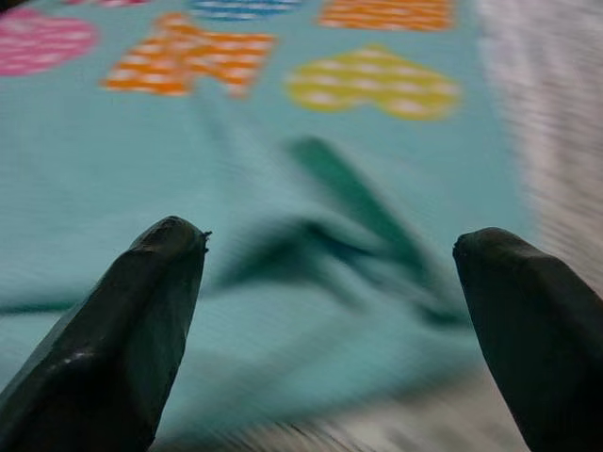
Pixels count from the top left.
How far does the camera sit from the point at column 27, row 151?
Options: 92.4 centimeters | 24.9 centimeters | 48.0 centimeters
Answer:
24.9 centimeters
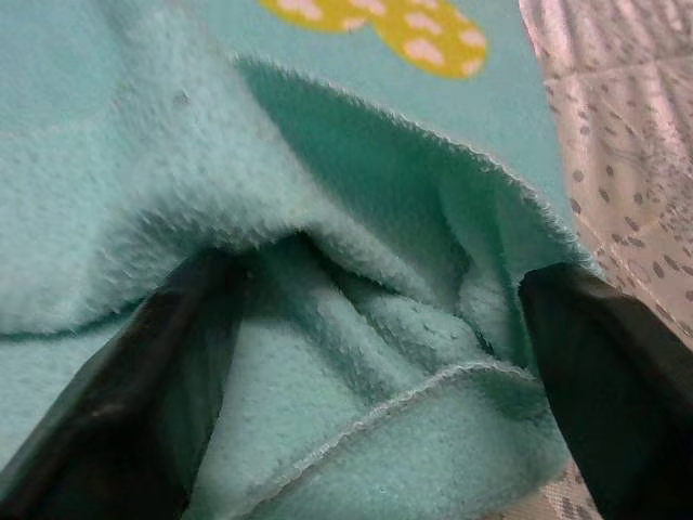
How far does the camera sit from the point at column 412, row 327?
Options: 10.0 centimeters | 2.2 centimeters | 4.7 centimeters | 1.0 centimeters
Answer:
10.0 centimeters
